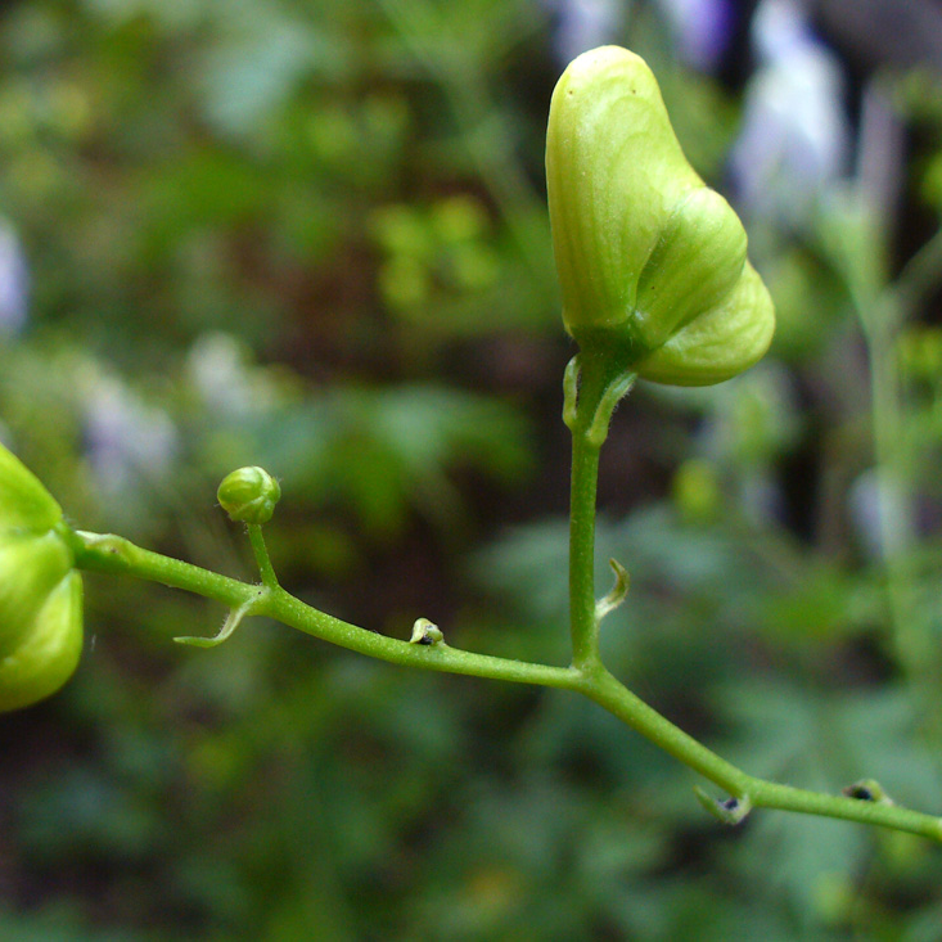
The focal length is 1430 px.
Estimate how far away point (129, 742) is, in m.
0.21
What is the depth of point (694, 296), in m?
0.07
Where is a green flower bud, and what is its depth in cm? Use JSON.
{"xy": [645, 233], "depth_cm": 6.4}
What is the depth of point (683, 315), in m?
0.07
